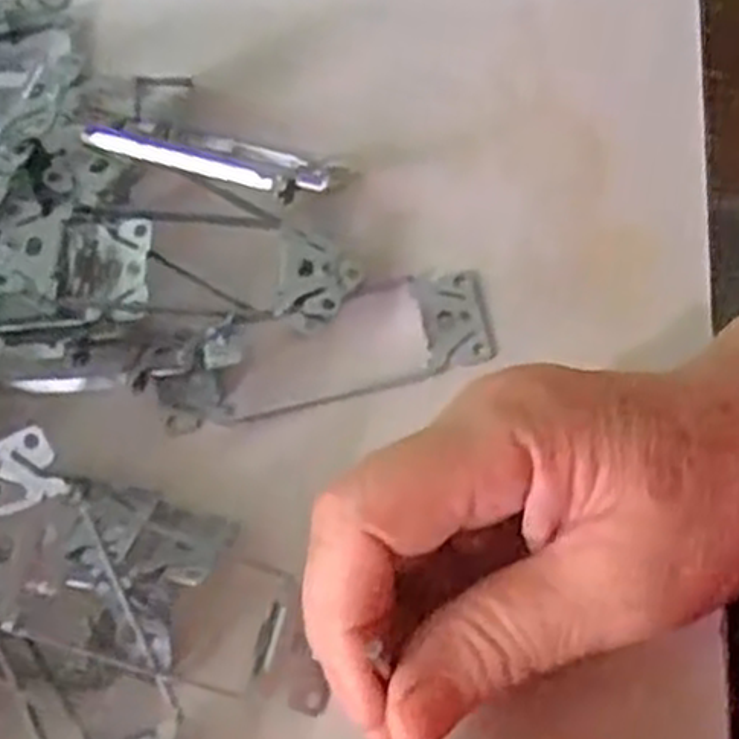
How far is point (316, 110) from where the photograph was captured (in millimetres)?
400

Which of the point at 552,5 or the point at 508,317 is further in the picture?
the point at 552,5

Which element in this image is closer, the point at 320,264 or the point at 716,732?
the point at 716,732

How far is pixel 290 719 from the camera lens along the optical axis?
303 mm

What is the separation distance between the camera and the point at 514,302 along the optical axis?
352 mm

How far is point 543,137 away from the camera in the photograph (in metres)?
0.38

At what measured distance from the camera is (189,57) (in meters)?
0.41

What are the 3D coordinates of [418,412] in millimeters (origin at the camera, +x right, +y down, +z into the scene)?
(16, 13, 339)

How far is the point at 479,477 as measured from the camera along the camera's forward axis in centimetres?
24.3

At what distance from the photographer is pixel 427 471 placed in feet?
0.80

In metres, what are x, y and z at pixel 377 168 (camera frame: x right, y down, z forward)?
(0.003, -0.071, 0.375)

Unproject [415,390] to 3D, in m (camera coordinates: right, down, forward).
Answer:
(0.015, 0.006, 0.341)

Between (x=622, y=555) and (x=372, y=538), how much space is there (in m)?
0.06

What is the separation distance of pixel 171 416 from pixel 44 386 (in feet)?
0.13

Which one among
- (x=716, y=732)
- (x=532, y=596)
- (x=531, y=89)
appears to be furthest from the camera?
(x=531, y=89)

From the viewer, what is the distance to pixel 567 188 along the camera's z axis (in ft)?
1.22

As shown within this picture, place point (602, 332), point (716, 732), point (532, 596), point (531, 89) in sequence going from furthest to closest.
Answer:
point (531, 89)
point (602, 332)
point (716, 732)
point (532, 596)

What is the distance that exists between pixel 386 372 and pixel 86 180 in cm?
11.7

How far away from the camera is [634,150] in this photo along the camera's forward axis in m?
0.37

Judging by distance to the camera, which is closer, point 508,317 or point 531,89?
point 508,317

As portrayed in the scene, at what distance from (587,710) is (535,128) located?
7.88 inches

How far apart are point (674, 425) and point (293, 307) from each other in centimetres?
13.6

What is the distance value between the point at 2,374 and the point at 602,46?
241 mm
